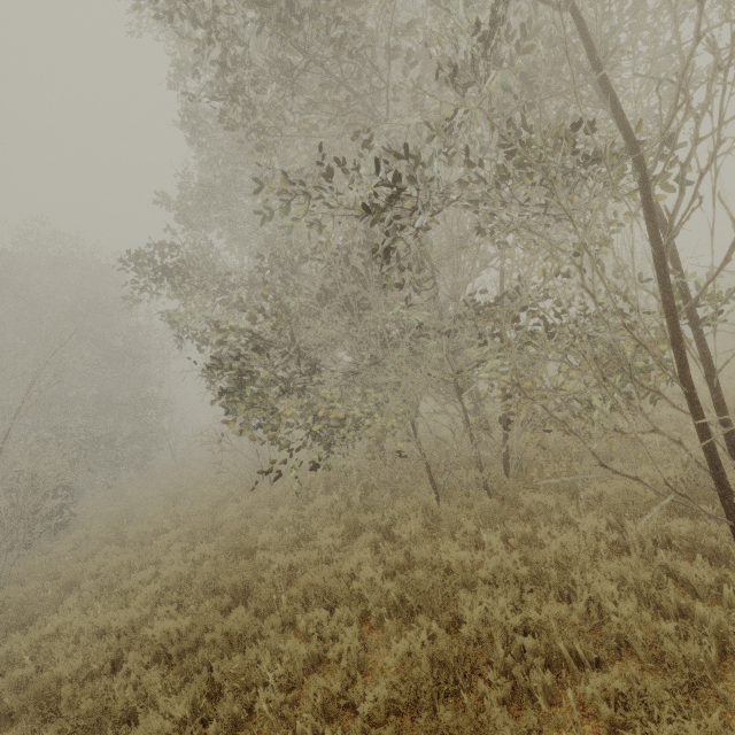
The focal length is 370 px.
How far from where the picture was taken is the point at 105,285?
924 inches

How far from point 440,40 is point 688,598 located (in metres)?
6.31

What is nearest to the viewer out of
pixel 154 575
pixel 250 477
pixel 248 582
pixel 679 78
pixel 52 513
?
pixel 679 78

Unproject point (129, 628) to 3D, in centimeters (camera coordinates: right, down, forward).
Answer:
(-402, 440, 620)

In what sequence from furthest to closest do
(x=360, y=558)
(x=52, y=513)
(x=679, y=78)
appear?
(x=52, y=513), (x=360, y=558), (x=679, y=78)

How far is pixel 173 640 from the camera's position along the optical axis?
549cm

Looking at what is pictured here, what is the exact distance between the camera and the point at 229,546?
796cm

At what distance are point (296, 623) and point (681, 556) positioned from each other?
17.2 ft

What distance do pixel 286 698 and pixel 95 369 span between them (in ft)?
69.0

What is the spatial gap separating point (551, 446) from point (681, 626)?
4686 mm

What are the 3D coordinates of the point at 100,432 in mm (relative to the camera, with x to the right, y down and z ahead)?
(-15405, 3744, 21203)

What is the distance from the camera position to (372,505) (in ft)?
28.3

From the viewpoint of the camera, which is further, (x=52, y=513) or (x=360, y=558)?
(x=52, y=513)

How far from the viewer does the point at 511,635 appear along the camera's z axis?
4016mm

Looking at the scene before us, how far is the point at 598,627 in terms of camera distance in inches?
161

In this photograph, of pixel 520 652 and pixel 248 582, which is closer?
pixel 520 652

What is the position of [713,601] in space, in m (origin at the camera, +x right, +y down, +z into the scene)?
(3.77, 2.54, 4.00)

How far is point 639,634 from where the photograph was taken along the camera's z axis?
10.9ft

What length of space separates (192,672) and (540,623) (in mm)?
4181

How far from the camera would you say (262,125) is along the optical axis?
21.5 feet

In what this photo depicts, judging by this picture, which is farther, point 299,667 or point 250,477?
point 250,477

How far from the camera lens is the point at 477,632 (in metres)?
4.20

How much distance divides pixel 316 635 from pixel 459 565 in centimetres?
216
